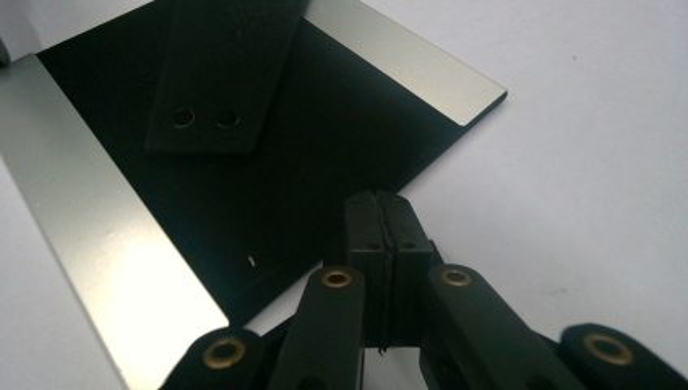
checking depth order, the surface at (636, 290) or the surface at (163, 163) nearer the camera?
The surface at (636, 290).
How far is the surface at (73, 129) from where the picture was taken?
139 millimetres.
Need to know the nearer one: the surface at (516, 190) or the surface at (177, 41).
The surface at (516, 190).
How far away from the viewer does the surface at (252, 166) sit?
122 millimetres.
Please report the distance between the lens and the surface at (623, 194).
121 millimetres.
